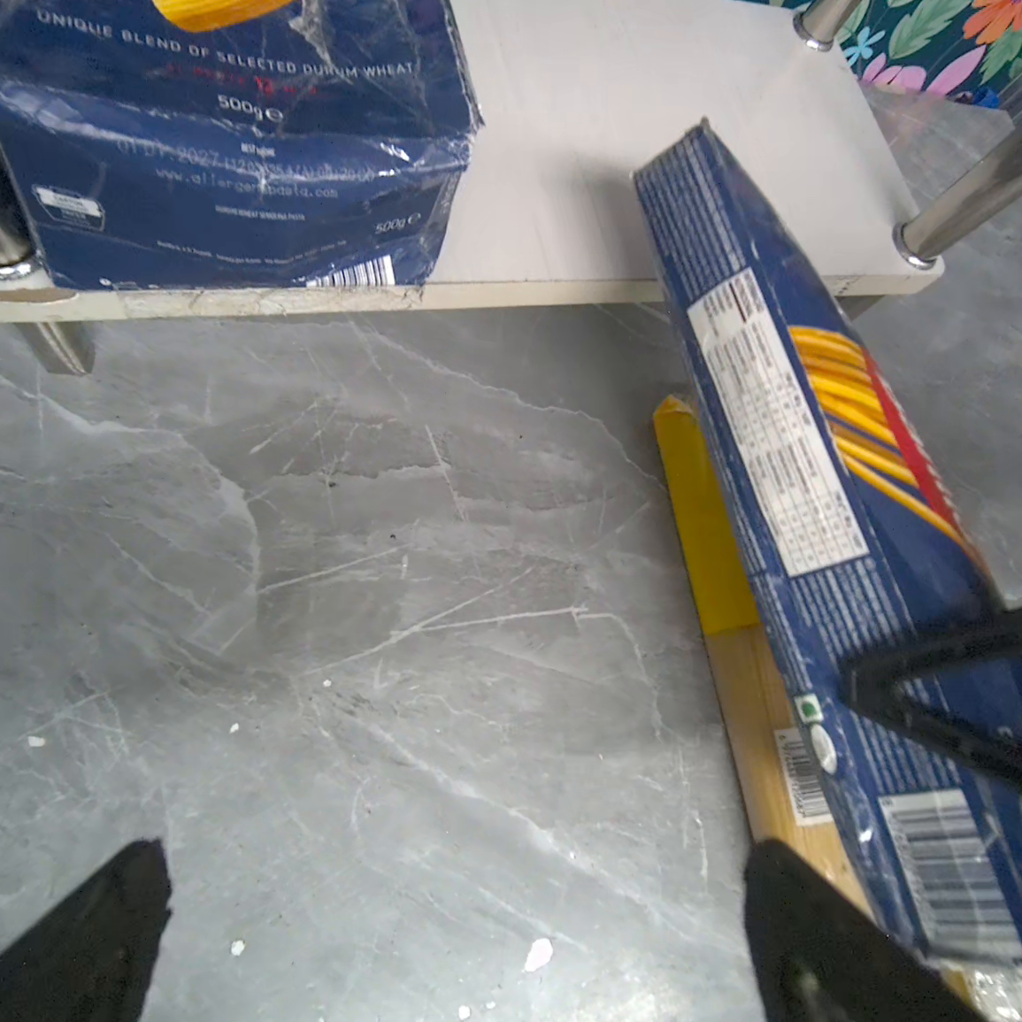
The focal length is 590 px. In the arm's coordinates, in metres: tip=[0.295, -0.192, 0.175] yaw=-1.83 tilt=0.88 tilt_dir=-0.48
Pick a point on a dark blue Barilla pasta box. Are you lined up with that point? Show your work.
Dark blue Barilla pasta box: pixel (249, 152)
Going straight down, the gripper lands at: (350, 827)
Error right in the image ≈ -0.053 m
Error up in the image ≈ 0.171 m
Image right, in the arm's axes = (cos(yaw), sin(yaw)) = (cos(-1.83), sin(-1.83)) = (-0.256, -0.967)
Image up, in the arm's axes = (-sin(yaw), cos(yaw)) = (0.967, -0.256)
Move = error right * image right + error up * image up = -0.053 * (-0.256, -0.967) + 0.171 * (0.967, -0.256) = (0.179, 0.007) m
Target = tip + move = (0.295, -0.192) + (0.179, 0.007) = (0.474, -0.185) m
Length of the move = sqrt(0.179^2 + 0.007^2) = 0.179 m
Lined up (within 0.02 m)? 0.179 >= 0.02, so no
